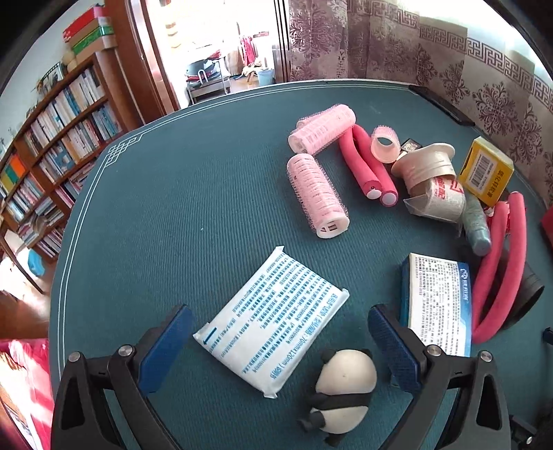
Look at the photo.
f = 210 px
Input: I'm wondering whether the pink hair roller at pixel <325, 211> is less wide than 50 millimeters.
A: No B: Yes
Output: B
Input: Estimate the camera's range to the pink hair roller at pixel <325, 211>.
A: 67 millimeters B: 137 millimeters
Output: B
